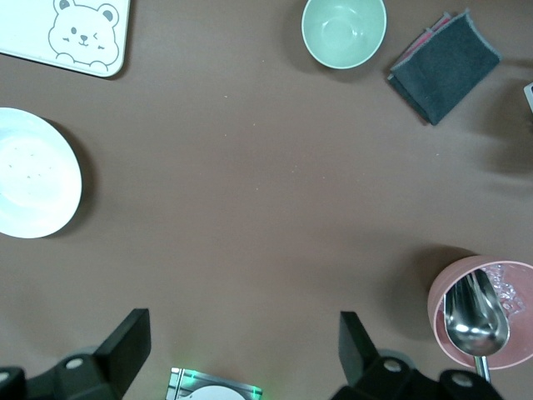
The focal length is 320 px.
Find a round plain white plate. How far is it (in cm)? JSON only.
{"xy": [39, 168], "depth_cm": 57.3}
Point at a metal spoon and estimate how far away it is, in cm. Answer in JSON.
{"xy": [476, 321], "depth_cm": 54.1}
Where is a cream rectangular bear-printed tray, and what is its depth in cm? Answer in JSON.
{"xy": [77, 35], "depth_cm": 51.9}
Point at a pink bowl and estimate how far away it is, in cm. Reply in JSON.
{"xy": [517, 352], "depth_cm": 55.6}
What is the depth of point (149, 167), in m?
0.57
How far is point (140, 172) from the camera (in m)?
0.57
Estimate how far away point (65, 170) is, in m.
0.56
